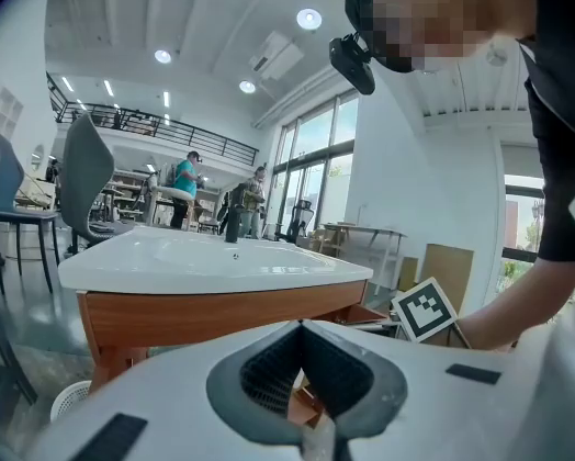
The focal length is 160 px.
[request] I'm trying to tell which is farther from the camera, the spot at pixel x=304, y=156 or the spot at pixel x=346, y=131.
[reply] spot at pixel x=304, y=156
[request] between the spot at pixel x=409, y=305 and the spot at pixel x=369, y=134 which is further from camera
[reply] spot at pixel x=369, y=134
[request] Depth order question: does the spot at pixel x=415, y=217 come after the spot at pixel x=358, y=92 going away from the camera? (yes/no)
[reply] No
[request] Please report the distance between the lens and the spot at pixel x=351, y=90. Measure in feet. No need to be exact. Just the number.
[reply] 11
[request] Say how far the spot at pixel x=369, y=134 is from the spot at pixel x=351, y=90. Measure in feet. No need to be exact. Just the number.
[reply] 7
